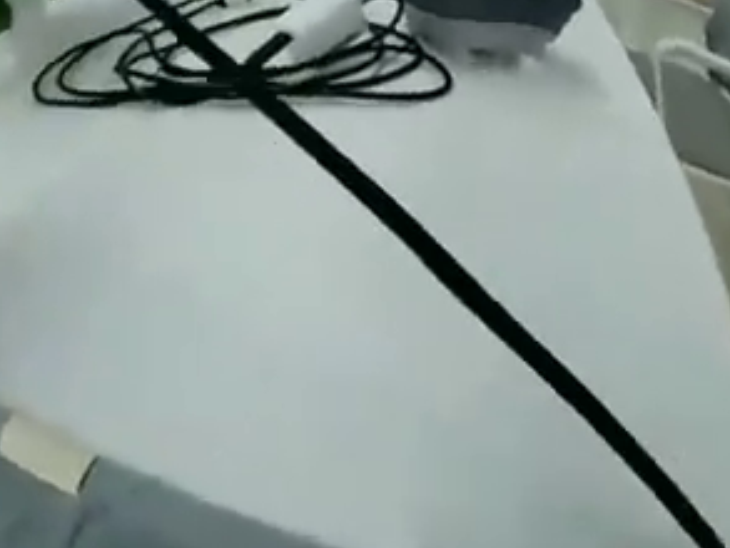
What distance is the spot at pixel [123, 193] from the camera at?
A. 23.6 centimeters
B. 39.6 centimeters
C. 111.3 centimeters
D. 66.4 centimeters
A
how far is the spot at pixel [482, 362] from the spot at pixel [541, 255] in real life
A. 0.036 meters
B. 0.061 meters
B
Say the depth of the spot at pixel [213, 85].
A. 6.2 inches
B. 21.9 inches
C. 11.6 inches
C
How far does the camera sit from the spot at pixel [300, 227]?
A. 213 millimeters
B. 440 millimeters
A
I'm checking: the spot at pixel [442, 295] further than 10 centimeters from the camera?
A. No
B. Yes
B
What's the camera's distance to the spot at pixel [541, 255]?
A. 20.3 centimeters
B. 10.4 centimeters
A
